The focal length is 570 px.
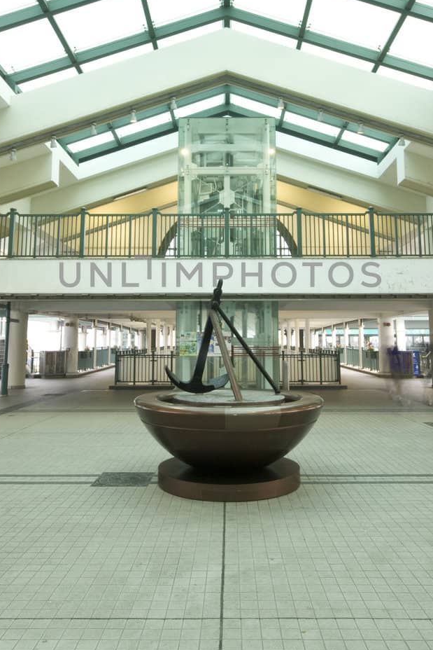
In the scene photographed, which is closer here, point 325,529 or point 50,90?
point 325,529

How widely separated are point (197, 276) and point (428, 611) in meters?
10.3

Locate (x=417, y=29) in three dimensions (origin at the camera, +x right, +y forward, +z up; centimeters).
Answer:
(469, 1275, 686)

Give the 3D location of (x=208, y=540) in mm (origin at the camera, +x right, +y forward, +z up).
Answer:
(-63, 4974, -1772)

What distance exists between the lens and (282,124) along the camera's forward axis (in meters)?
20.4

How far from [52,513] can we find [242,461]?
6.40 ft

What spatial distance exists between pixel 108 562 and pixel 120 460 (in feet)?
12.7

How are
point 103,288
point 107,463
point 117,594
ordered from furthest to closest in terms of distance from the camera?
point 103,288 → point 107,463 → point 117,594

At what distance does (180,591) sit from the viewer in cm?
401

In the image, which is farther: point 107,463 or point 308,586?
point 107,463

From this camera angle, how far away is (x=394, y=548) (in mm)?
4828

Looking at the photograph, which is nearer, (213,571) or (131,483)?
(213,571)

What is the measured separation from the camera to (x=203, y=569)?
14.3 ft

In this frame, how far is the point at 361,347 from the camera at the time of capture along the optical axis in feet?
112

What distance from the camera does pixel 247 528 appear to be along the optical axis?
528cm

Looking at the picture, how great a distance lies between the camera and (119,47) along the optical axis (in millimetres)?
14840

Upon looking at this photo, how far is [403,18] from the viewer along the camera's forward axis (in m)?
12.5

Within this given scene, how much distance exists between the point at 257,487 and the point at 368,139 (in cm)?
1596

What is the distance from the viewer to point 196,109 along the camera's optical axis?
1995 centimetres

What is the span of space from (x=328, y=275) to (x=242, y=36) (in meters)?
7.54

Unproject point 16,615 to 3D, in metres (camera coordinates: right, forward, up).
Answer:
(-1.22, 3.69, -1.75)

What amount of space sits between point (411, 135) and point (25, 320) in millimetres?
14380

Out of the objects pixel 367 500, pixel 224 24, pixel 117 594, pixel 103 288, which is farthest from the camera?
pixel 224 24
